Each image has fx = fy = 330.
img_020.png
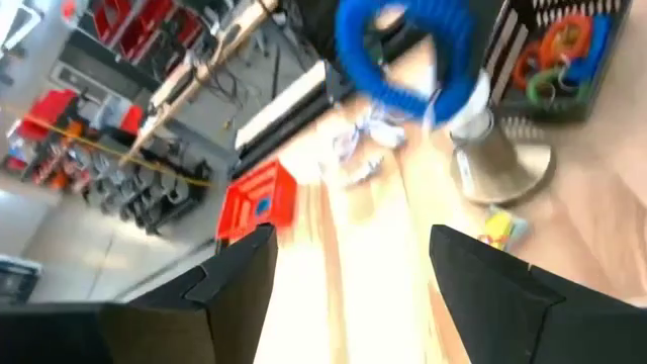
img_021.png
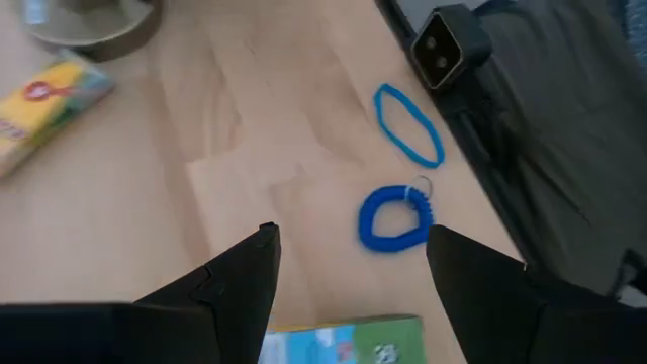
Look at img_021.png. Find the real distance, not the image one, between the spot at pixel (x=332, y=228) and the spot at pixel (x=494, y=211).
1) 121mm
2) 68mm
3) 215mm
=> 1
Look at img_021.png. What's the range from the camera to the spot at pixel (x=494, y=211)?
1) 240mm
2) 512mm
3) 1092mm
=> 1
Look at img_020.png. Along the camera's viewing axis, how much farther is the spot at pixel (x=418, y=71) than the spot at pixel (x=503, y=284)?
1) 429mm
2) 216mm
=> 1
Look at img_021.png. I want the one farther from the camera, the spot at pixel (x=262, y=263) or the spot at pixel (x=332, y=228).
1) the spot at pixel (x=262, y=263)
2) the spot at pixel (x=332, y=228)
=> 2
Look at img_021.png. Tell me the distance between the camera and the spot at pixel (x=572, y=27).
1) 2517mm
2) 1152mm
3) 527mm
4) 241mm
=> 3
